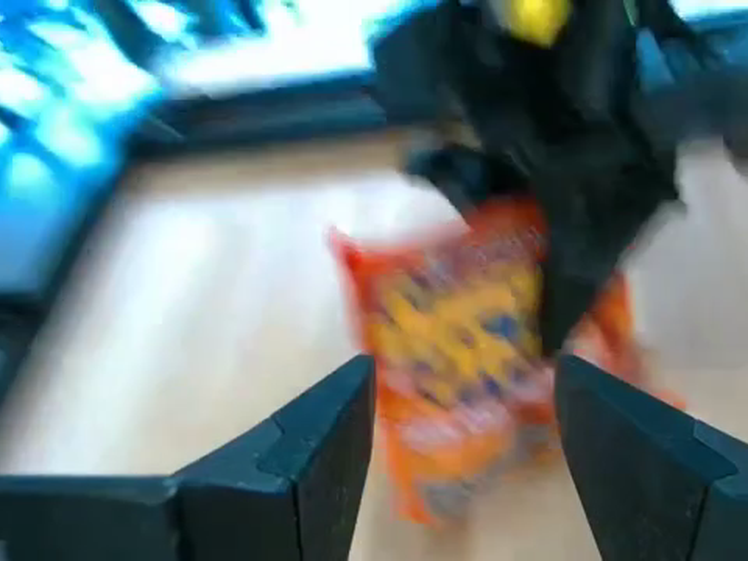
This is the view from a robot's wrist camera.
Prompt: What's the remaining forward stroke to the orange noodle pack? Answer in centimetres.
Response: roughly 6.5 centimetres

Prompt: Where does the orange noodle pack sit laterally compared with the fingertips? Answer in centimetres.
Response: right by 0.8 centimetres

